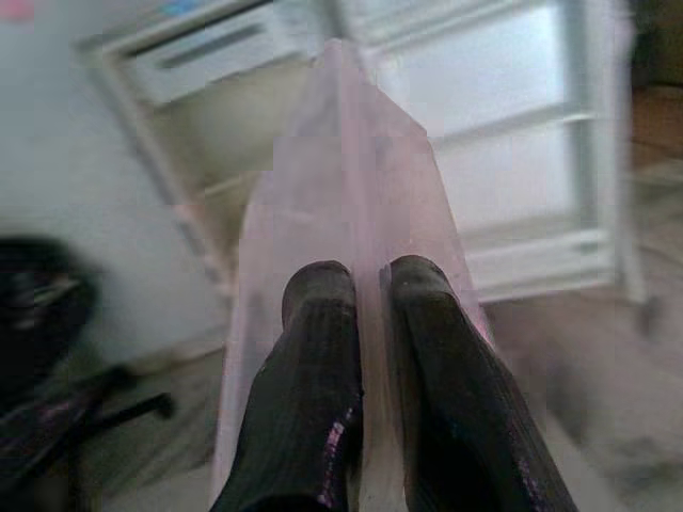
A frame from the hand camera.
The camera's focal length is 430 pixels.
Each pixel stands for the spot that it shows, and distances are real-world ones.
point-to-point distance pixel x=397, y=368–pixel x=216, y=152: 91 centimeters
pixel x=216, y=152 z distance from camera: 91 centimeters
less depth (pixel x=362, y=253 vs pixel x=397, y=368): Pixel x=397, y=368
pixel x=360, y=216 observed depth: 11 centimeters
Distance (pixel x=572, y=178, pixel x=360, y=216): 81 centimeters
